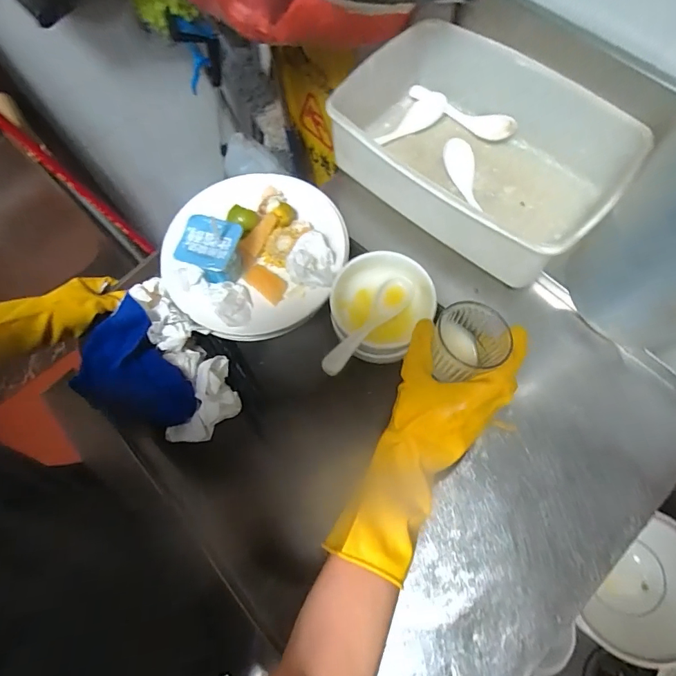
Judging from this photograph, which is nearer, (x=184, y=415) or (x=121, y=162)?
(x=184, y=415)

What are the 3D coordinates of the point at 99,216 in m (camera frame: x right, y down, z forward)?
(-0.555, -0.284, 0.963)

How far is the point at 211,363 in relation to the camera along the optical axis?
474mm

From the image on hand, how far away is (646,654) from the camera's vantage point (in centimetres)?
56.0

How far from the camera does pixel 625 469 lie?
1.481 ft

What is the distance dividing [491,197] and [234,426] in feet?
1.482

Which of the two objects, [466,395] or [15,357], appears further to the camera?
[15,357]

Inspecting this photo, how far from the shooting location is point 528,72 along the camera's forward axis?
540 millimetres

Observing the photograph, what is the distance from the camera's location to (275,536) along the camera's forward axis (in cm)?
44.5

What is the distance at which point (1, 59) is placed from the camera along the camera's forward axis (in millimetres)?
745

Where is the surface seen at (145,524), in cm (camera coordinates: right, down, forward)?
(-20.5, 19.9, 44.1)

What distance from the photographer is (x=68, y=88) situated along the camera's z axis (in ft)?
3.110

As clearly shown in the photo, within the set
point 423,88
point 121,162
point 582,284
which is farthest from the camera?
point 121,162

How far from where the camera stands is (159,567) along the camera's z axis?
0.424 meters

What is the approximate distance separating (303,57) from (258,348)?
659 mm

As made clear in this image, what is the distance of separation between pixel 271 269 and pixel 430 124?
0.331 meters

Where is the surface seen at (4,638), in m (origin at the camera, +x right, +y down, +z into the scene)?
(-0.290, 0.261, 0.360)

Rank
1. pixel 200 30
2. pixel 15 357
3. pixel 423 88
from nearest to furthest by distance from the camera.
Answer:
1. pixel 15 357
2. pixel 423 88
3. pixel 200 30

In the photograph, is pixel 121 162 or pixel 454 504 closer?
pixel 454 504

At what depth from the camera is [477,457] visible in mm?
473

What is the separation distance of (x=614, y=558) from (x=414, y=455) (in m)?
0.247

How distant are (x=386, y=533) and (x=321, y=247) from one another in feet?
1.040

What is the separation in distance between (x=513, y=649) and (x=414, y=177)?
50.3 centimetres
